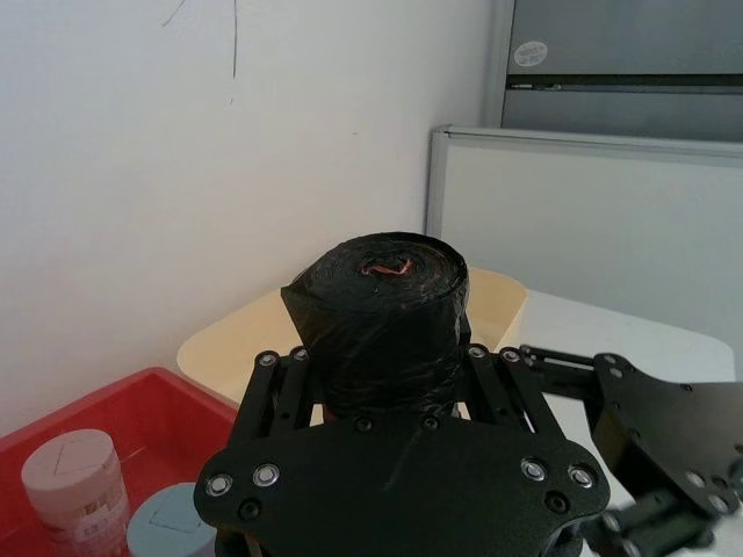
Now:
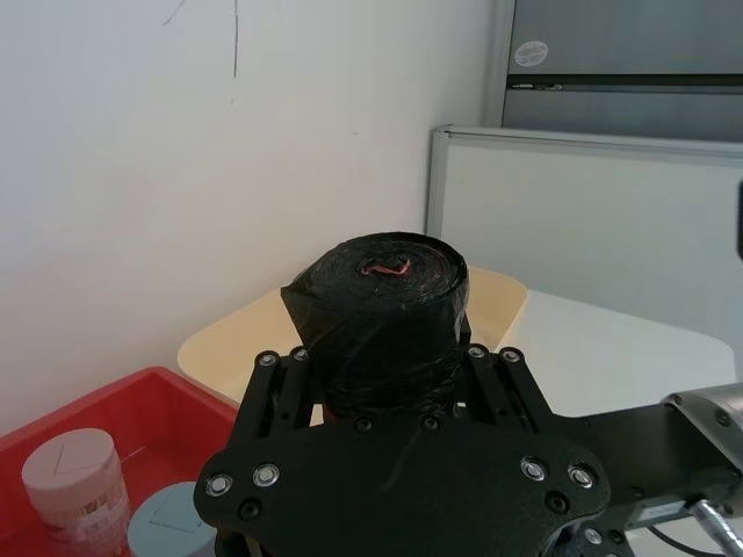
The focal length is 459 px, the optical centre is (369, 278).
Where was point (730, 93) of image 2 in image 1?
[730, 92]
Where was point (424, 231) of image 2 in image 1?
[423, 231]
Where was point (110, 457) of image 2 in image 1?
[110, 458]
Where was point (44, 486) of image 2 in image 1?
[44, 487]
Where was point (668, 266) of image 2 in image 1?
[668, 266]
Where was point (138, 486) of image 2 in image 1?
[138, 487]
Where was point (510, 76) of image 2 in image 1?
[509, 76]
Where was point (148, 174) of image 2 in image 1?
[147, 175]
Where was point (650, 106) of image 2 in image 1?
[650, 105]
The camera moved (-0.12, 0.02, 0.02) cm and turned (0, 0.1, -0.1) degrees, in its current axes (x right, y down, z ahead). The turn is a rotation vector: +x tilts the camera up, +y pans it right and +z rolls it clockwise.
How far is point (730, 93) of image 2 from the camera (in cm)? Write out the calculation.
Match in image 1: (730, 92)
Lens distortion: small
Without the rotation = (730, 92) rotated by (0, -0.1, 0.1) degrees = (729, 93)
Disparity in x = 729 - 730 = -1 px, too small to triangulate
Estimated depth ~ 76.4 cm
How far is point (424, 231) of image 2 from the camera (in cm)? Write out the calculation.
Match in image 1: (423, 231)
Lens distortion: small
Without the rotation = (423, 231) rotated by (0, -0.1, 0.1) degrees = (422, 231)
Disparity in x = 422 - 424 = -2 px, too small to triangulate
Estimated depth ~ 92.3 cm
